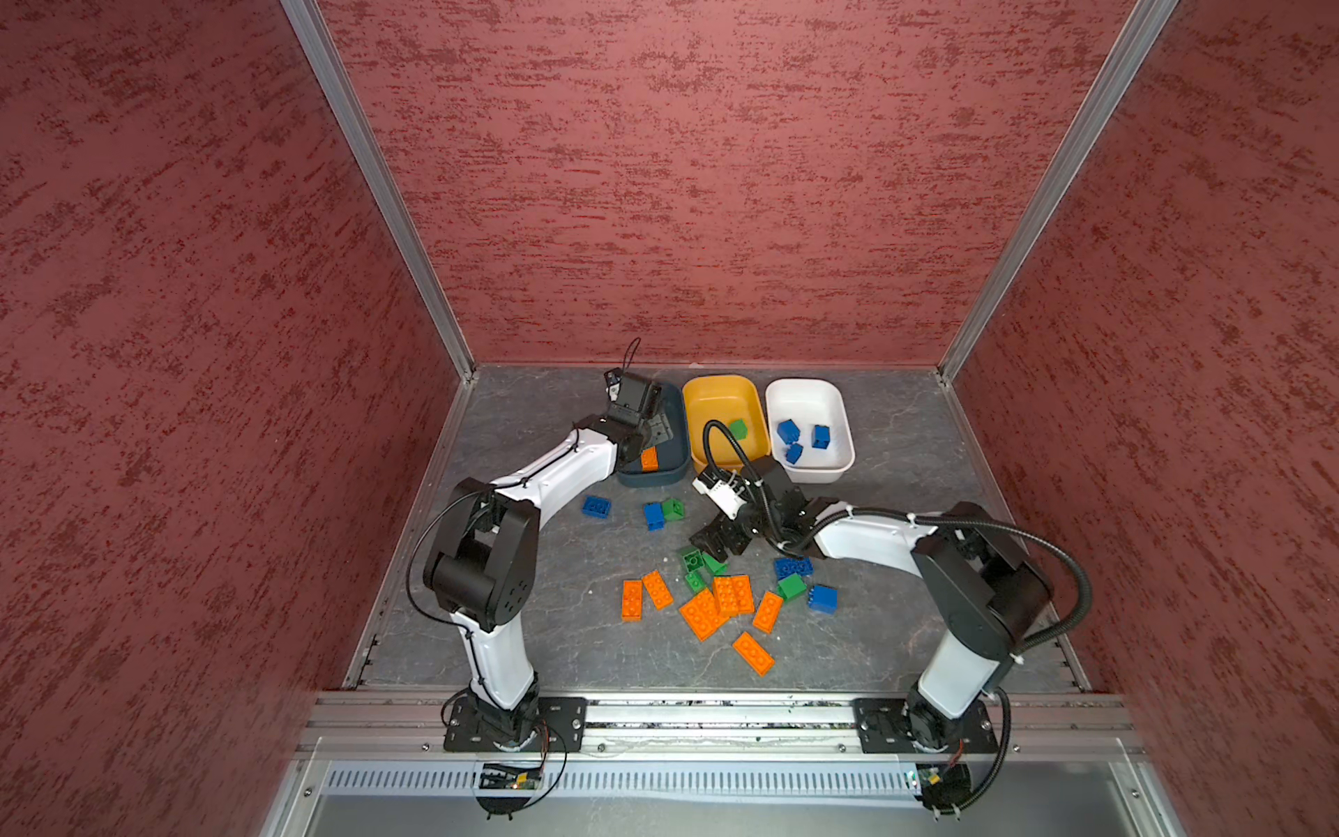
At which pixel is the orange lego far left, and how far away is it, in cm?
(631, 605), 86.5 cm
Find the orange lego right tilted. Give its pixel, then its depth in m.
(768, 612), 0.866 m
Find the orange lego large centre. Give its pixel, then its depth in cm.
(703, 614), 86.3 cm
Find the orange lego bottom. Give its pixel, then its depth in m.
(757, 658), 0.818 m
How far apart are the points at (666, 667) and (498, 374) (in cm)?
78.5
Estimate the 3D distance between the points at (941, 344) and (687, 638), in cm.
90.5
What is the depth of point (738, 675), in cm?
80.9
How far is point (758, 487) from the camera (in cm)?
73.1
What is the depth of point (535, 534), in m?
0.51
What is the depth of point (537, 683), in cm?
68.3
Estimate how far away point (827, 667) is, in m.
0.82
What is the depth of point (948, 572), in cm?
47.9
